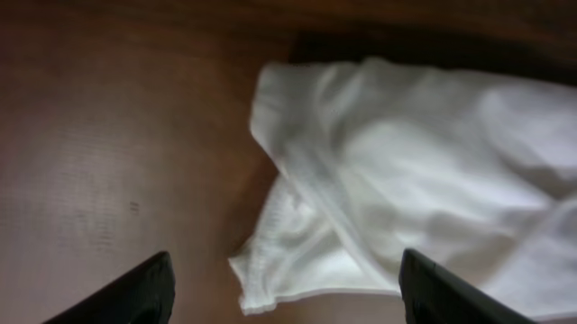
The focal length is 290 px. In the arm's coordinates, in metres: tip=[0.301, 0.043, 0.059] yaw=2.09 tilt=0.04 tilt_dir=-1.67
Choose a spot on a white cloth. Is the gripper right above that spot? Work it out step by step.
White cloth: pixel (424, 153)
Where the gripper would land: (292, 169)
Error right in the image ≈ 0.054 m
Error up in the image ≈ 0.024 m
Image right, in the arm's axes = (cos(yaw), sin(yaw)) = (cos(2.09), sin(2.09)) = (-0.496, 0.868)
Image up, in the arm's axes = (-sin(yaw), cos(yaw)) = (-0.868, -0.496)
Move = error right × image right + error up × image up = 0.054 × (-0.496, 0.868) + 0.024 × (-0.868, -0.496) = (-0.048, 0.035) m
Target = tip + move = (0.301, 0.043) + (-0.048, 0.035) = (0.253, 0.078) m
Length of the move = √((-0.048)² + 0.035²) = 0.059 m
Lined up (within 0.02 m)? 0.059 ≥ 0.02, so no
